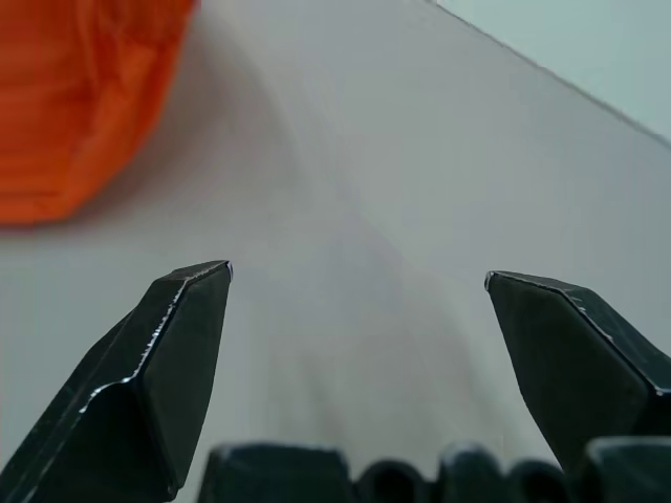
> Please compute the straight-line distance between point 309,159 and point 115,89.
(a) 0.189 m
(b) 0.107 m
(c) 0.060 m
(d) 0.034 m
b
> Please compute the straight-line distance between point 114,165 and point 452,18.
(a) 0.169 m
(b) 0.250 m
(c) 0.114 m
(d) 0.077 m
b
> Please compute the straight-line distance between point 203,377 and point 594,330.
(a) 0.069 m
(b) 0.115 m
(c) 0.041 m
a
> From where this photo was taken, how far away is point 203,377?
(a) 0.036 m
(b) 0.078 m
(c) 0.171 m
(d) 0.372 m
b
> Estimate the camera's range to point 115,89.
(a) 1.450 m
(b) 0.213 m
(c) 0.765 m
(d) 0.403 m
b
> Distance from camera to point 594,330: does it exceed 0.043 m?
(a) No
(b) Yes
b
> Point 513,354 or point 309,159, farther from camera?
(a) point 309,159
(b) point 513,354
a
